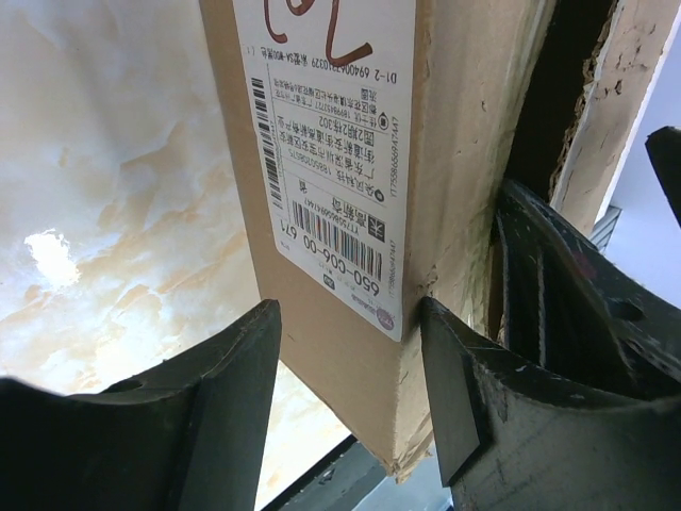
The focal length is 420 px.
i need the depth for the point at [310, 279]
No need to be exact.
The camera is 0.16 m from the point at [310, 279].
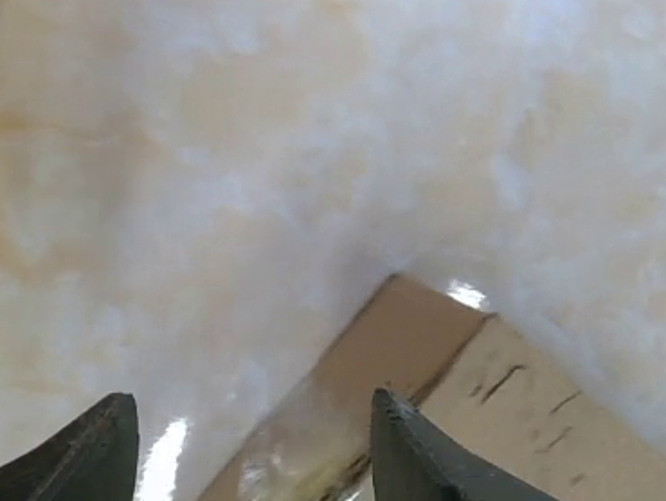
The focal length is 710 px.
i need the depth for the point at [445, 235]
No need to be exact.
The camera is 0.31 m from the point at [445, 235].
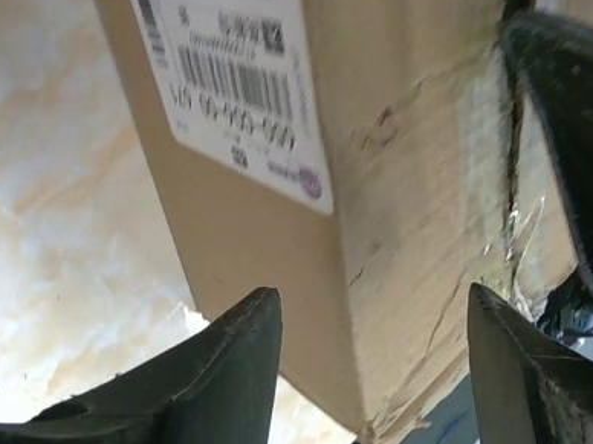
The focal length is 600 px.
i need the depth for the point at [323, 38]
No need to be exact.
The camera is 0.12 m from the point at [323, 38].
